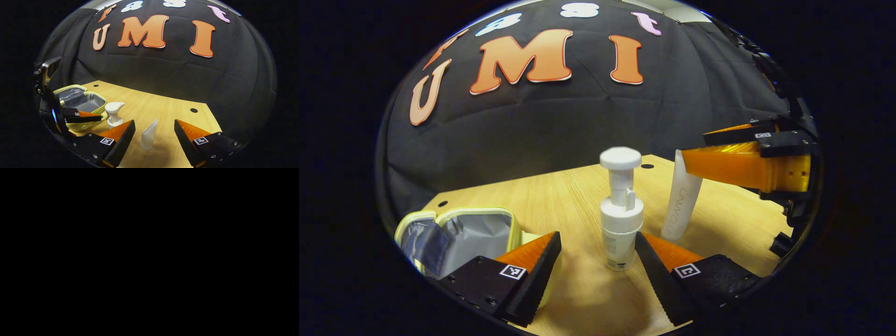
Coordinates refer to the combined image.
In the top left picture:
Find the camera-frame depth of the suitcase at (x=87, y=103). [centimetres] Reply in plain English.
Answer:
The camera is 37.8 cm from the suitcase at (x=87, y=103).
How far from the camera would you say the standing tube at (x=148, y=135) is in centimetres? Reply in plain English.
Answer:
Around 17.1 cm.
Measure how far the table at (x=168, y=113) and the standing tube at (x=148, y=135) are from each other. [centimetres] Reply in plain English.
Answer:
About 26.1 cm.
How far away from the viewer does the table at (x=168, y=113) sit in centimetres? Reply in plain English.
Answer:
About 40.6 cm from the camera.
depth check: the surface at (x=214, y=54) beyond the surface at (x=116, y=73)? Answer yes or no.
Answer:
No
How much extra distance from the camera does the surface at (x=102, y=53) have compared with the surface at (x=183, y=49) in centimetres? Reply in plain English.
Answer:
18.2 cm, approximately.
